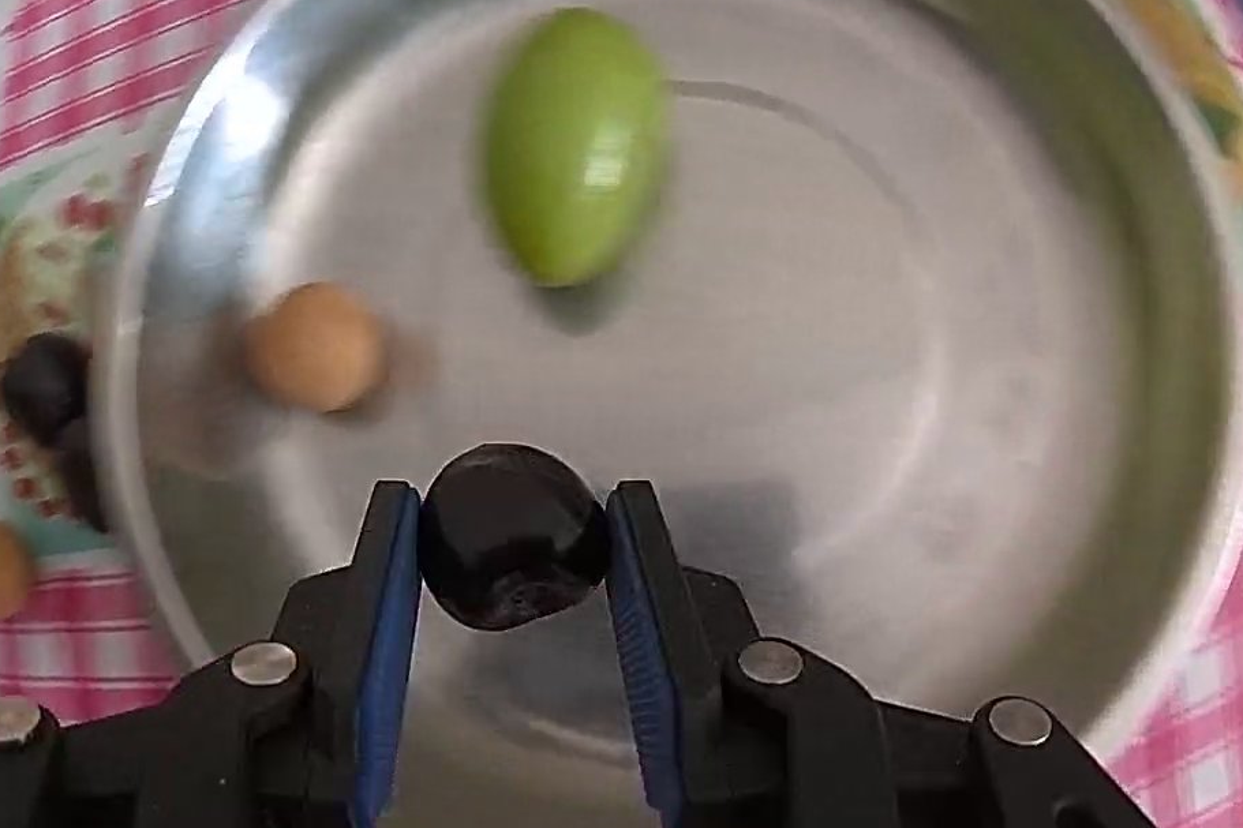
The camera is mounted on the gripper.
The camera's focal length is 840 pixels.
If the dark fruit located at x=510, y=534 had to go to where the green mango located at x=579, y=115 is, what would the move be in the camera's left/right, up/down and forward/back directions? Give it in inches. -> 0.5 inches to the right, 2.6 inches up and 1.7 inches forward
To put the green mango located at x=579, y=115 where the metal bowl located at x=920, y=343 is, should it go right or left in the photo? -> Right
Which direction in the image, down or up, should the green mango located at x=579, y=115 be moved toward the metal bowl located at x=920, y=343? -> Down
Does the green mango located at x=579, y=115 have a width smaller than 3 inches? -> Yes
